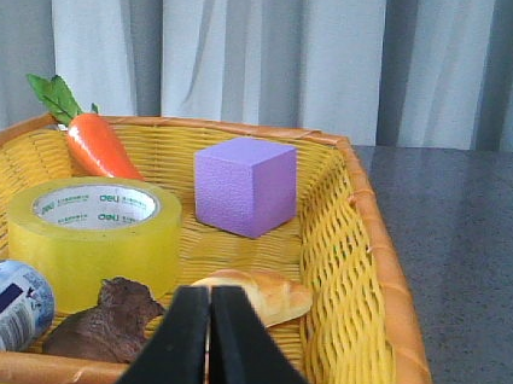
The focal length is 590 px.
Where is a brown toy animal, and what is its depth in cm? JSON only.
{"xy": [106, 331], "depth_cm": 28.4}
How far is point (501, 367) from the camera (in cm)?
33.4
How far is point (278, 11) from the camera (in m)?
0.73
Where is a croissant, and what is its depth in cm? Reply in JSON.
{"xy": [280, 300], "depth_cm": 33.5}
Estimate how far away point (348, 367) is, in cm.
26.2
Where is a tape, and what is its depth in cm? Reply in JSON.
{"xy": [85, 231], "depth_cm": 34.2}
